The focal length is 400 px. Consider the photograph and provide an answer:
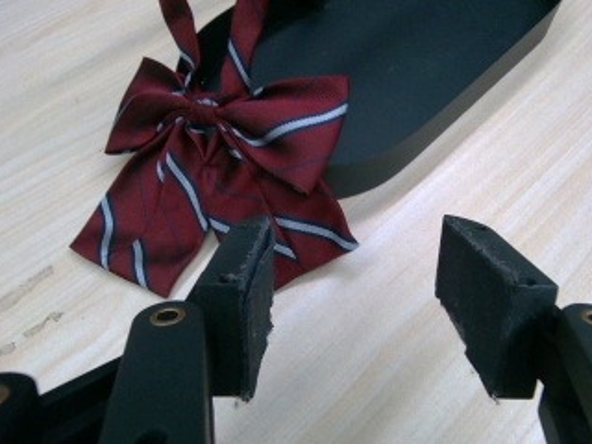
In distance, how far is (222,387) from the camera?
77mm

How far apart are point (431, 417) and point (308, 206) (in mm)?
104

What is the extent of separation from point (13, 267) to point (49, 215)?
0.032 m

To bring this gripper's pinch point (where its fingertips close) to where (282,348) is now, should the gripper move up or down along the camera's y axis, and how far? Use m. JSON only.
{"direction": "down", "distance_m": 0.049}

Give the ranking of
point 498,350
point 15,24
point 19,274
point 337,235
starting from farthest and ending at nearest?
point 15,24, point 19,274, point 337,235, point 498,350

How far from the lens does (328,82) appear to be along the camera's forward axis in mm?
182

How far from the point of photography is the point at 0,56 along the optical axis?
311mm

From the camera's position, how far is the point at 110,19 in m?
0.326

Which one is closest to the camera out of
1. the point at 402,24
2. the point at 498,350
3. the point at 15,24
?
the point at 498,350

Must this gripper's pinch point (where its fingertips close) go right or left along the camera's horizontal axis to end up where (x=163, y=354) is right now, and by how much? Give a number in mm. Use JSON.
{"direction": "left", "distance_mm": 37}

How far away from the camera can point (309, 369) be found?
0.175 metres

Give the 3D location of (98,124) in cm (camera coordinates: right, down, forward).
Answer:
(-12.5, -6.2, 26.4)

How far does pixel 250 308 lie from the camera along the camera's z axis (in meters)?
0.077

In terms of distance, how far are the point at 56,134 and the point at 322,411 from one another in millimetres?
233

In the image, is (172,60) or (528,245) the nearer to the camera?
(528,245)

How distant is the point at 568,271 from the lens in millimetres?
185

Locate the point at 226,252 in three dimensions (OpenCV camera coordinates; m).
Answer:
(-0.014, 0.006, 0.086)

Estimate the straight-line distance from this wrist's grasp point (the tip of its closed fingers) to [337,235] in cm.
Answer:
7.6

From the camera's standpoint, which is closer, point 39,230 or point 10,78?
point 39,230

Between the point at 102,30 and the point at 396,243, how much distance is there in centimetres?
28.1

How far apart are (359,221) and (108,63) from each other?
22.0 cm

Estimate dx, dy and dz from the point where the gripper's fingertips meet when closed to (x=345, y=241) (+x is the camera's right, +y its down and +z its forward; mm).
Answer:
(6, 2, 75)

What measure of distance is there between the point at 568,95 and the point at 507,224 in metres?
0.112

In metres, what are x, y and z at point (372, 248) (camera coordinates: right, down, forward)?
(0.039, 0.014, 0.201)

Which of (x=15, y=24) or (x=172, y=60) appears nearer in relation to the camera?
(x=172, y=60)

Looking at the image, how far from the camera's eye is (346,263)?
0.650 feet

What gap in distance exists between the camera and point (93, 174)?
243 millimetres
